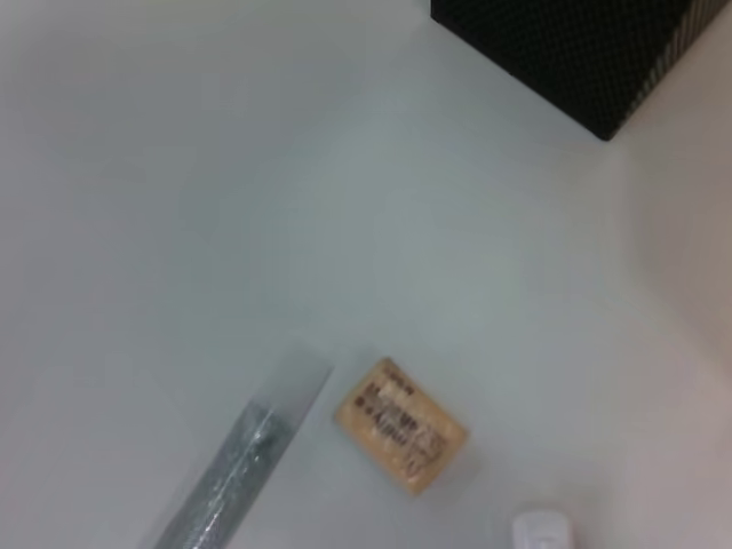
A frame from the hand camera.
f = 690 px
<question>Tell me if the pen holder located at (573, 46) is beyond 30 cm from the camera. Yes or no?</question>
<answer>No</answer>
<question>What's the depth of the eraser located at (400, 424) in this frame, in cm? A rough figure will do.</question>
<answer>Approximately 19 cm</answer>
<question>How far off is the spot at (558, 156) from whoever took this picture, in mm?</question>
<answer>Approximately 213 mm</answer>
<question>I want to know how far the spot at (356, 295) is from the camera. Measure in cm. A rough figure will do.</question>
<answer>Approximately 21 cm</answer>
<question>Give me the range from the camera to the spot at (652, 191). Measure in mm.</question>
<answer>Approximately 209 mm</answer>
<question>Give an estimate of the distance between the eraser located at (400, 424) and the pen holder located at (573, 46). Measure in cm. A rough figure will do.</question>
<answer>Approximately 11 cm</answer>
